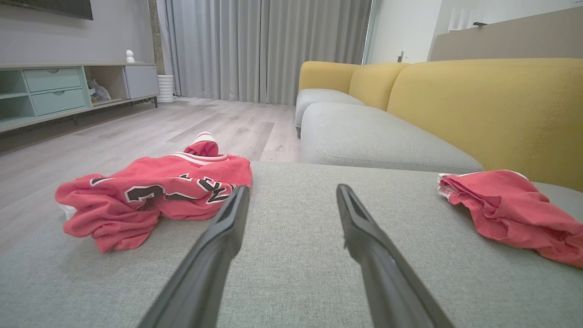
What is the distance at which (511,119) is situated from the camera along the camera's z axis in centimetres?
66.3

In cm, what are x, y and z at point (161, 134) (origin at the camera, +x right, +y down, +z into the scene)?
(-104.8, -31.9, 177.9)

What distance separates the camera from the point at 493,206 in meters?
0.265

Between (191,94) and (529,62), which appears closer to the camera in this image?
(529,62)

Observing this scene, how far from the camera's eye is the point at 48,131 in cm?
164.0

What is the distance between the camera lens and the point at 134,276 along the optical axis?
0.206 m

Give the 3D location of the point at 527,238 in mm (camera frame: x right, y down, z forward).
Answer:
(269, 74, 240)

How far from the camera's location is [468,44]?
4.185 feet

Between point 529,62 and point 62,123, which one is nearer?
point 529,62

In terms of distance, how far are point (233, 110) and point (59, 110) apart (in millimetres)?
1681

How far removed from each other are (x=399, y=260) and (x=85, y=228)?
27.2cm

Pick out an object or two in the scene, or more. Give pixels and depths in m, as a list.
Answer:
- yellow backrest [483, 105]: 0.776 m

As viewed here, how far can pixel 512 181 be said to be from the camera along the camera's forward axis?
32.8 cm

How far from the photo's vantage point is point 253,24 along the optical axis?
10.530 ft

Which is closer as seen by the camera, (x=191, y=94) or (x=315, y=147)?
(x=315, y=147)

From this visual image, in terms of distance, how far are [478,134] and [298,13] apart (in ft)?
10.688

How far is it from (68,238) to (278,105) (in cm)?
342.7

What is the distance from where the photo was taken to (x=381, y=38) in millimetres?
2635
